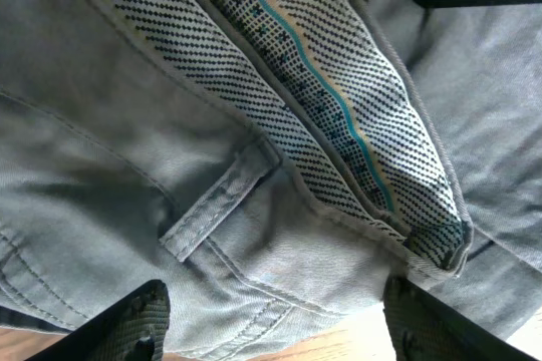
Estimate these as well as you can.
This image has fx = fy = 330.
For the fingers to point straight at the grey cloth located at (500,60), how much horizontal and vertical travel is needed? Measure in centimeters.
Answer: right by 8.2 cm, then up by 6.0 cm
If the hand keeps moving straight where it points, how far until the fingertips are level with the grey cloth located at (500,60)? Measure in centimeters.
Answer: 5.5 cm
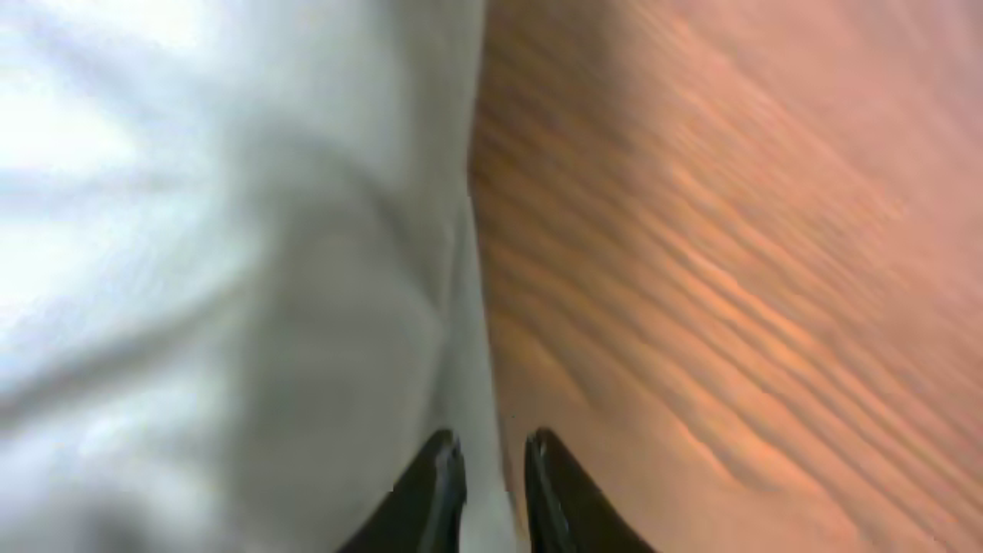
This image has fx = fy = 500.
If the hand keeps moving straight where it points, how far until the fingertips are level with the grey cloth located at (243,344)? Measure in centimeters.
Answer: 5.9 cm
